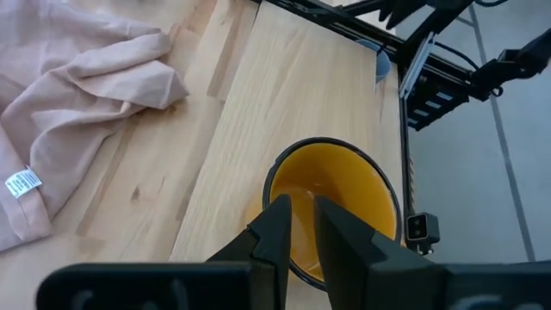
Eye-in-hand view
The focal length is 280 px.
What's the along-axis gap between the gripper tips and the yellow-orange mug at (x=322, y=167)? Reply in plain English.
5.1 inches more.
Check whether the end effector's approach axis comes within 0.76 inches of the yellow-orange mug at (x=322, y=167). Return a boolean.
false
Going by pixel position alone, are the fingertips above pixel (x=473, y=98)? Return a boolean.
False.
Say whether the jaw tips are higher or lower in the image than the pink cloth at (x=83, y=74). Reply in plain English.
The jaw tips are lower in the image.
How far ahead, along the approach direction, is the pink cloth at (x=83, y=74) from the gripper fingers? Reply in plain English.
Around 12.2 inches to go.
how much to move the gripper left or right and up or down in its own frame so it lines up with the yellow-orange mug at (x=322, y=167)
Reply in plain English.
The gripper should go 1.1 inches right and 1.4 inches down.
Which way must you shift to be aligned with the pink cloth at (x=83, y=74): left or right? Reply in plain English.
I'm going with left.
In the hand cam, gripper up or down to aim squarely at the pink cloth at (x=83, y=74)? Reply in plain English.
Direction: up.
